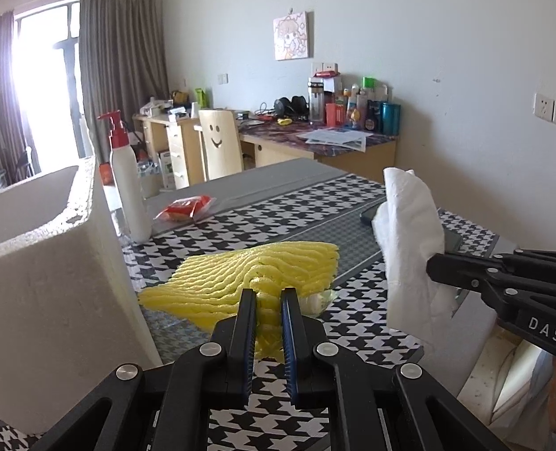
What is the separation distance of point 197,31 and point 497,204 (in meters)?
2.847

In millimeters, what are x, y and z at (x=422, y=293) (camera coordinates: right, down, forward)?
(93, 43, 154)

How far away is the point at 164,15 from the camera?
2.625 metres

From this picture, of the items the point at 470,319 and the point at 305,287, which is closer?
the point at 305,287

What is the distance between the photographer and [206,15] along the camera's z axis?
1948 millimetres

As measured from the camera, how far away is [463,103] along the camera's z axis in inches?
32.90

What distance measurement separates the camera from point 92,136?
280.2 cm

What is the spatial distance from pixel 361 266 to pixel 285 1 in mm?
1711

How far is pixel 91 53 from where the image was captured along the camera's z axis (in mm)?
2343

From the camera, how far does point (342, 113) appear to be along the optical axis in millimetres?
1196

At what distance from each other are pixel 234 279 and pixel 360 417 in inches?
3.65

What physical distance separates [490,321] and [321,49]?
58.77 inches

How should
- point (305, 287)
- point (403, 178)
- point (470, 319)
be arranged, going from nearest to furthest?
point (305, 287) → point (403, 178) → point (470, 319)

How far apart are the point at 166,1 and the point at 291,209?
3.827 m

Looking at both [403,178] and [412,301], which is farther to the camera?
[403,178]

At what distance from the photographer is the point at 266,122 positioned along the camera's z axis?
129.4 centimetres

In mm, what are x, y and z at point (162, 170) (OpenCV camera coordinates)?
(-1105, -527, 2419)

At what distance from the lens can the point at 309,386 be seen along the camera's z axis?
67 millimetres

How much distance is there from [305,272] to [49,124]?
156.85 inches

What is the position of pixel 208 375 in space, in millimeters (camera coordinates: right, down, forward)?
(-20, 44, 70)

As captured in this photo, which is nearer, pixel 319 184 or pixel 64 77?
pixel 319 184

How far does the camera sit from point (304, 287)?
12.6 centimetres

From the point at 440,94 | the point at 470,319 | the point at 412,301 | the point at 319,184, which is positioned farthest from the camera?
the point at 440,94
